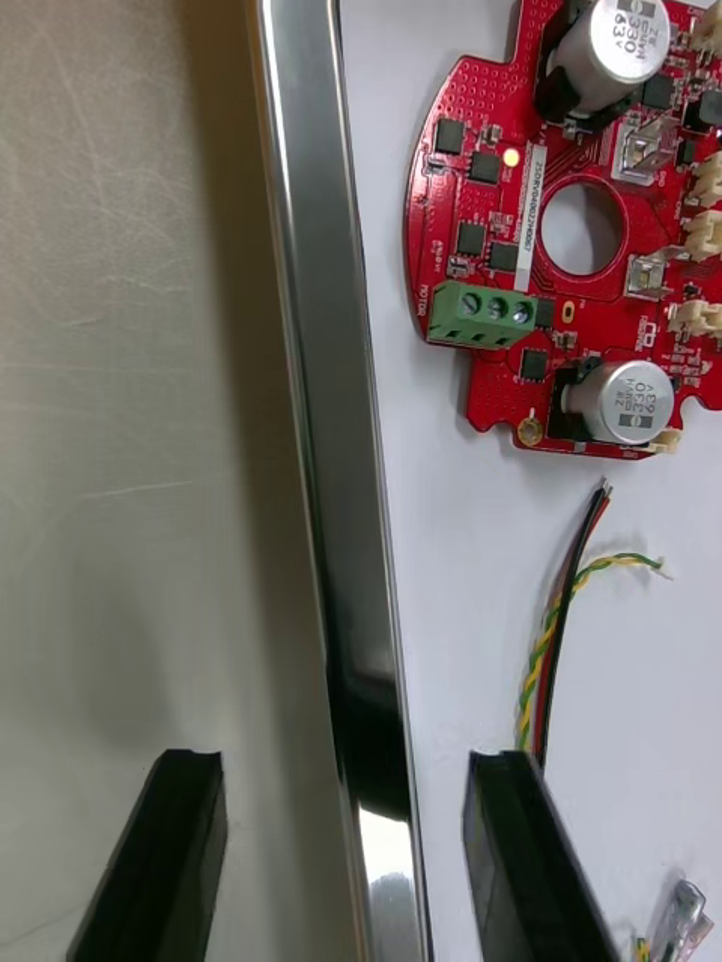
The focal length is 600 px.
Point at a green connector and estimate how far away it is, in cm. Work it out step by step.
Position in the image: (455, 311)
Endpoints: (432, 310), (533, 326)
Span in pixels = √((533 − 432)² + (326 − 310)²) = 102 px
True span ≈ 2.0 cm
Distance = focal length × true span / span in pixels = 600 × 2.0 / 102 = 11.8 cm
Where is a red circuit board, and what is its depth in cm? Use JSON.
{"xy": [600, 316], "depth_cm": 13.0}
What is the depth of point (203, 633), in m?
0.113
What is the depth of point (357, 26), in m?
0.105
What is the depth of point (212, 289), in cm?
10.3
